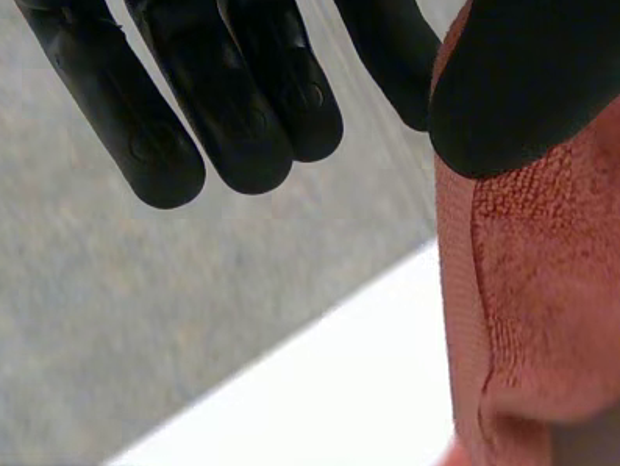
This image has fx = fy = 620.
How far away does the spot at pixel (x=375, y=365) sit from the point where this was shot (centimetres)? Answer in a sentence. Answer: From the lens, the spot at pixel (x=375, y=365) is about 54.4 cm away.
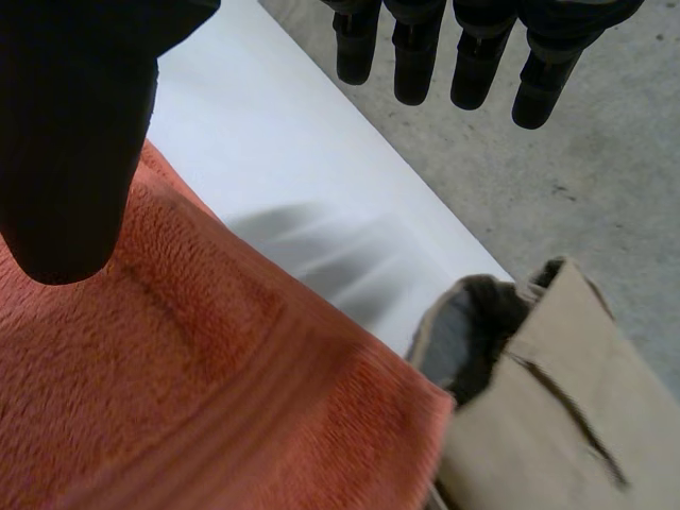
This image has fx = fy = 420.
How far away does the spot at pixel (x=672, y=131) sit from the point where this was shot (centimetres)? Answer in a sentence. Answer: From the lens, the spot at pixel (x=672, y=131) is about 41.3 cm away.
